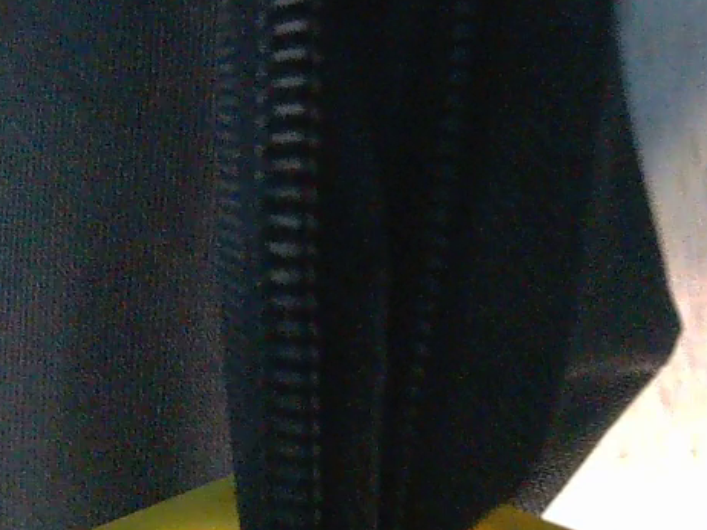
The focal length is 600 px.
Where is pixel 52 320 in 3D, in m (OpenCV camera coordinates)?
(-0.078, 0.015, 0.150)

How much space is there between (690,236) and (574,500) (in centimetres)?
6.8

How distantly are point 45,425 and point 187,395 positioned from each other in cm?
4.1

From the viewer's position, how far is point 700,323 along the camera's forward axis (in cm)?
12.5

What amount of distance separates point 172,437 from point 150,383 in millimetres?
16

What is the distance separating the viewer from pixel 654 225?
0.414 ft

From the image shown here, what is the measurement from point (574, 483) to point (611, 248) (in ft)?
0.19

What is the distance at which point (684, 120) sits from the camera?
0.12m

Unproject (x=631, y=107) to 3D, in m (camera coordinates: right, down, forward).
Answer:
(0.056, -0.032, 0.124)

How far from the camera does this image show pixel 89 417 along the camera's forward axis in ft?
0.51

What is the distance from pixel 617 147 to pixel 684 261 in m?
0.03

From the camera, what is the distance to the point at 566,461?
0.14 metres

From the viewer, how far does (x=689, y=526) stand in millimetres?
134

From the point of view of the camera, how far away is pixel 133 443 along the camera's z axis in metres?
0.16

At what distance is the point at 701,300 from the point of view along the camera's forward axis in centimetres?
12.4

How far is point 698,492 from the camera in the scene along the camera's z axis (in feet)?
0.43

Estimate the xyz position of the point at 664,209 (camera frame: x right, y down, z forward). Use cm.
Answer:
(6.3, -1.1, 12.5)

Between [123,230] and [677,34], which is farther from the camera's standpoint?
[123,230]

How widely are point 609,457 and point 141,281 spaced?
119 millimetres
